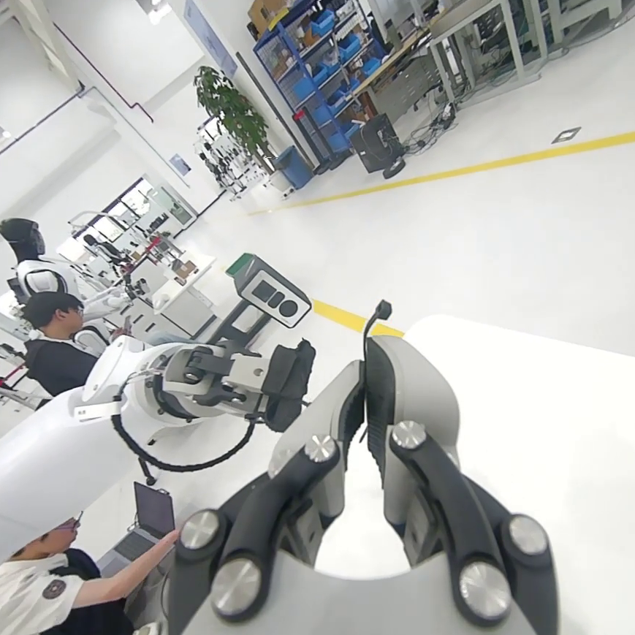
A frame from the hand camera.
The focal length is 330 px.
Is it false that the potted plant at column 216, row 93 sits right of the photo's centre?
Yes.
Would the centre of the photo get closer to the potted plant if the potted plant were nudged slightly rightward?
Yes.
